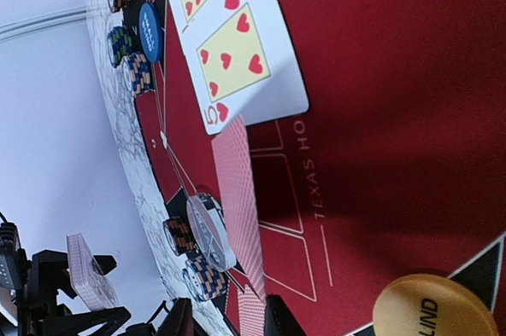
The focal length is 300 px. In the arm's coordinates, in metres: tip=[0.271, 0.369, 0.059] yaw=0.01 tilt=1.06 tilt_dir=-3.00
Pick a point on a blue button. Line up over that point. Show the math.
Blue button: at (151, 37)
Spot straight below the gripper: (321, 257)
Offset right in the picture ≈ -0.175 m
Offset up in the picture ≈ 0.063 m
Picture right, in the arm's axes = (cos(yaw), sin(yaw)) = (cos(0.01), sin(0.01)) = (1.000, 0.010)
Picture up, in the arm's axes = (-sin(yaw), cos(yaw)) = (-0.010, 1.000)
Move = offset right × picture right + offset up × picture up = -0.175 × (1.000, 0.010) + 0.063 × (-0.010, 1.000) = (-0.176, 0.061) m
Target = tip + move = (0.271, 0.369) + (-0.176, 0.061) = (0.095, 0.430) m
Length of the move = √((-0.176)² + 0.061²) = 0.186 m
Lined up before moving (within 0.02 m)? 0.186 ≥ 0.02, so no
